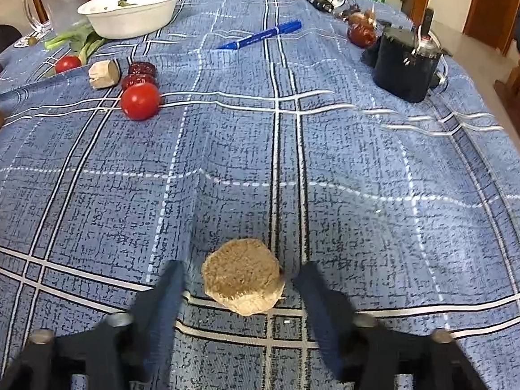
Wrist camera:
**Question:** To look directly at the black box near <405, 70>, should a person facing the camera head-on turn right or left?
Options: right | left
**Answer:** left

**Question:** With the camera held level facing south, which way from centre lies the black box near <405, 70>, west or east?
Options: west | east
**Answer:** west

